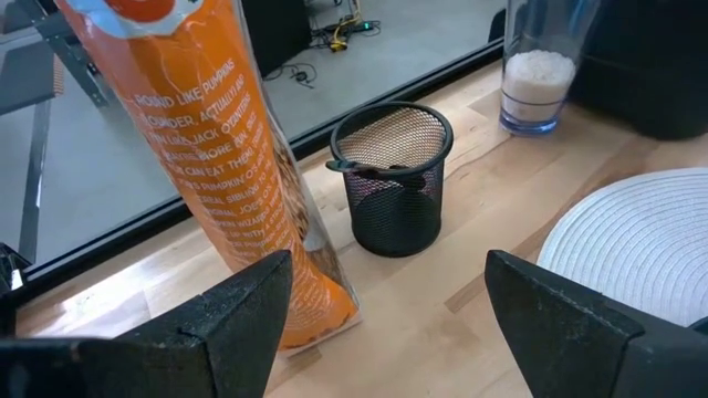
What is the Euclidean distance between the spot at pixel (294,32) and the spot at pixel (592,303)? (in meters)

approx. 2.783m

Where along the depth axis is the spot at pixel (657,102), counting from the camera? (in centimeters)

approx. 34.8cm

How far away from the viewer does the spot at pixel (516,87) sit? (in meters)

approx. 0.365m

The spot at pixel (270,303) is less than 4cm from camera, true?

no

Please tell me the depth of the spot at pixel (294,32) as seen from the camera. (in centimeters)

approx. 252.2cm

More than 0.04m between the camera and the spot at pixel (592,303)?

yes

